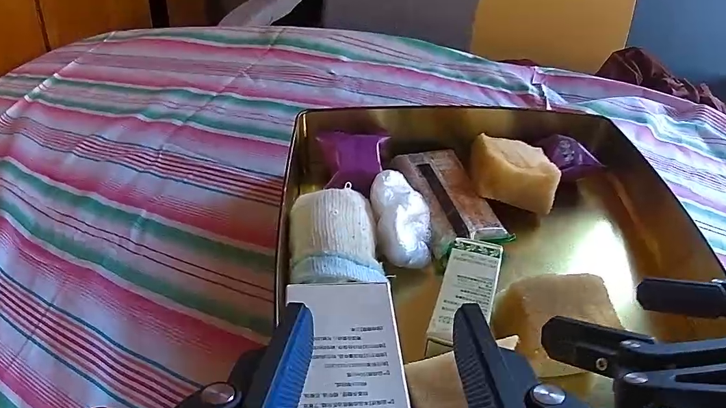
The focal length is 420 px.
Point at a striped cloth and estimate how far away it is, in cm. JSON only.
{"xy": [81, 229], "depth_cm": 27.8}
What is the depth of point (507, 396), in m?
0.075
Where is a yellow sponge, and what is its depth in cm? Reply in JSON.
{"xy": [514, 173], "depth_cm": 28.2}
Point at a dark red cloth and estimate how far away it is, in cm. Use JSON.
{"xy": [629, 65], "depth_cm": 65.0}
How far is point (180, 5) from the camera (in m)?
1.066
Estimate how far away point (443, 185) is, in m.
0.305
